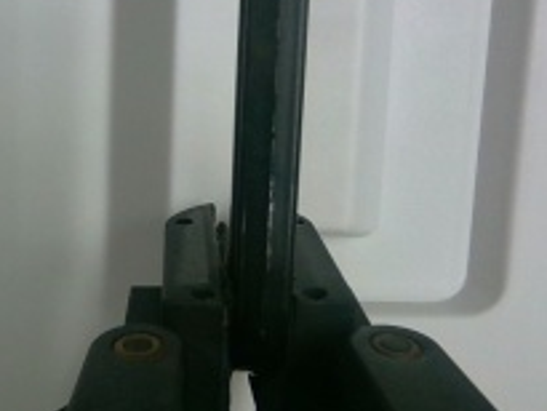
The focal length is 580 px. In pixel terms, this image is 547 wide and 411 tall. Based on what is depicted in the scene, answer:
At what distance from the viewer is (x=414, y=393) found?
6.8 centimetres

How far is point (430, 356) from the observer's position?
7.5cm

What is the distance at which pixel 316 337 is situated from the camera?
80mm

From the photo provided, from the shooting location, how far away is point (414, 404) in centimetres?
6.6
